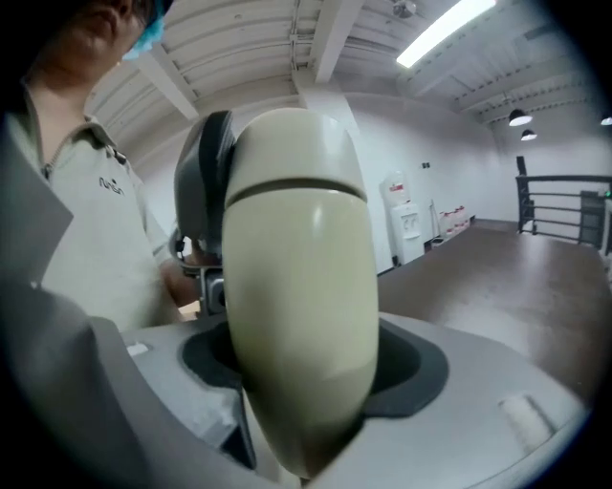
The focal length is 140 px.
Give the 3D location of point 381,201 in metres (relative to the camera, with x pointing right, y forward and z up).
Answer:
(0.823, 1.542, 0.444)

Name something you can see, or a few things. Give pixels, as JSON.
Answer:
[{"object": "soft fold-down collar", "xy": [101, 132]}, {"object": "cup", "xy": [297, 316]}]

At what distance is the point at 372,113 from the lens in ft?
5.027

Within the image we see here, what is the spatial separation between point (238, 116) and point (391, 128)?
208.8 centimetres

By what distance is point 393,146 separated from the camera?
5.453 feet

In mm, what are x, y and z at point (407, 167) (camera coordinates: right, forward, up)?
(1429, 1740, 1064)

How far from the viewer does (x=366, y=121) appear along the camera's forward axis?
5.093 feet

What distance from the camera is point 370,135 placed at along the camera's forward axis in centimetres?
159.7

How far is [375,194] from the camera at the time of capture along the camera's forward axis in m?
1.517

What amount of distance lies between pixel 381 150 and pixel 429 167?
3.213 feet

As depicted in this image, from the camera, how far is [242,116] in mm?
1377

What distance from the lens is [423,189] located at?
1.821 m

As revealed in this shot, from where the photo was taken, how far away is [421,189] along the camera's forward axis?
1817 mm
